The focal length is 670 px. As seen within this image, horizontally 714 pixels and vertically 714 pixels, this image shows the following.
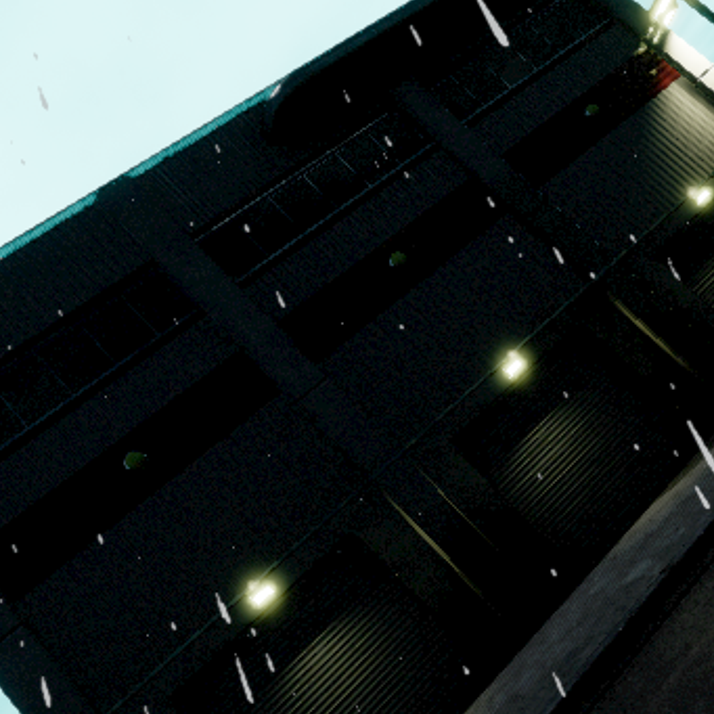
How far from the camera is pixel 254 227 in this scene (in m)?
18.2

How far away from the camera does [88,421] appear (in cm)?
1566

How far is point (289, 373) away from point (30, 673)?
7979 mm

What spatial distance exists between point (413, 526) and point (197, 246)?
8.72m

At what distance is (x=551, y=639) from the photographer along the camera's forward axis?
1166 cm

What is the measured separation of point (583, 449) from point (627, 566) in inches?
184

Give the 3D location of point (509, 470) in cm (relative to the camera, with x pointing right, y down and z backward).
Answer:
(372, 276, -1561)

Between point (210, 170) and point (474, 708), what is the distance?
14632mm

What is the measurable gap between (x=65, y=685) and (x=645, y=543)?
37.7ft

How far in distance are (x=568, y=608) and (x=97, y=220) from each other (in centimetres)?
1449

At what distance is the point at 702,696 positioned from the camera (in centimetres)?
572

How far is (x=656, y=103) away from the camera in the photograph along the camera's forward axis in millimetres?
20441

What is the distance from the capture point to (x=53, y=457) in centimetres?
1528

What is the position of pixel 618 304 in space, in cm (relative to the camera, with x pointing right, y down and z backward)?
(690, -132, -1714)

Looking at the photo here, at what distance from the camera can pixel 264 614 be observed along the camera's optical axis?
14217 millimetres

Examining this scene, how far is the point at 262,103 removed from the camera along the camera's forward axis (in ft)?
65.1

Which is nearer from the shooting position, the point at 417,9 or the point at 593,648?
the point at 593,648

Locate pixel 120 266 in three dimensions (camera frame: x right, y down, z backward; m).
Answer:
(-5.61, -2.05, -17.44)

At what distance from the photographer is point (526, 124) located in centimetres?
1988
